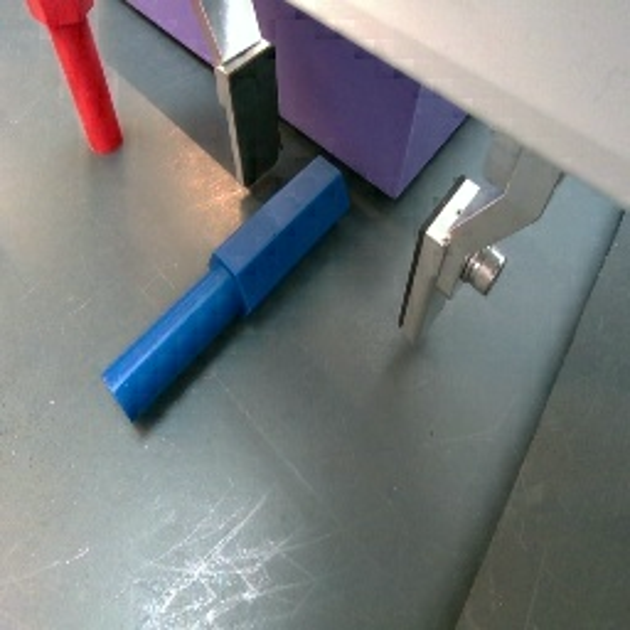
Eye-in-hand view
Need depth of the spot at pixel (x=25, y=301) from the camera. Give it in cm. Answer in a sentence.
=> The spot at pixel (x=25, y=301) appears at a camera distance of 14.1 centimeters.
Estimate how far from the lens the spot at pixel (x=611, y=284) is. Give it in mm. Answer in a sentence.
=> The distance between the lens and the spot at pixel (x=611, y=284) is 139 millimeters.
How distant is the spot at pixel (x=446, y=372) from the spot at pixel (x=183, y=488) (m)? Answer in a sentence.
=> The distance from the spot at pixel (x=183, y=488) to the spot at pixel (x=446, y=372) is 0.092 meters.
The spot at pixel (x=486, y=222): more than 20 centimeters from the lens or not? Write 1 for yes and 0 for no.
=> 0
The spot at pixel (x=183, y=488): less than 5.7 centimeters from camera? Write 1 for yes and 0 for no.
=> 0
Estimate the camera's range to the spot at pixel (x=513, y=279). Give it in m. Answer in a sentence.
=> In this image, the depth of the spot at pixel (x=513, y=279) is roughly 0.156 meters.
